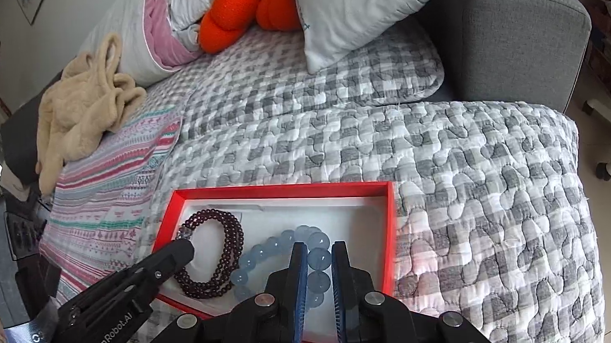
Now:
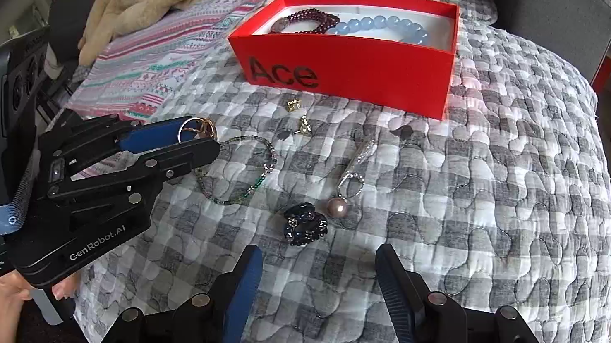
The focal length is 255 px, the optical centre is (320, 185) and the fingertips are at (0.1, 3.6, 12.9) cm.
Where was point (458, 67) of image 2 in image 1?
[406, 239]
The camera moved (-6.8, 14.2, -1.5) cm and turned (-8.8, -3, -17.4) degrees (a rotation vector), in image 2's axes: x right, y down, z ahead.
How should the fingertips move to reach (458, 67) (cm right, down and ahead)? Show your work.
Match in image 1: (406, 239)
Lens distortion: too large to triangulate
Estimated depth ≈ 19.5 cm
Right of the camera ≈ 13.0 cm
Down from the camera ≈ -11.1 cm
From the fingertips = (right, down, depth) − fingertips = (13.0, -11.1, 19.5) − (0.1, 3.6, 12.9) = (12.9, -14.7, 6.6) cm
Between the fingers? no
